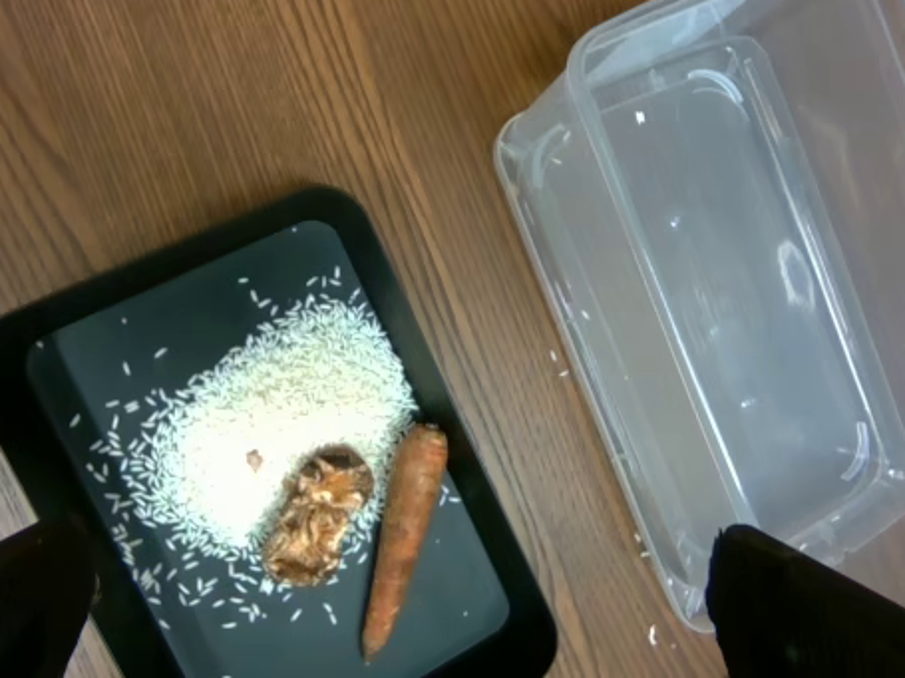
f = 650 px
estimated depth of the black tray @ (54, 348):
310 millimetres
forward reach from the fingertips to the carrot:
194 millimetres
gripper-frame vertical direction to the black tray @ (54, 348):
down
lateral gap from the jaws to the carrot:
9 millimetres right
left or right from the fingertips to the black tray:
left
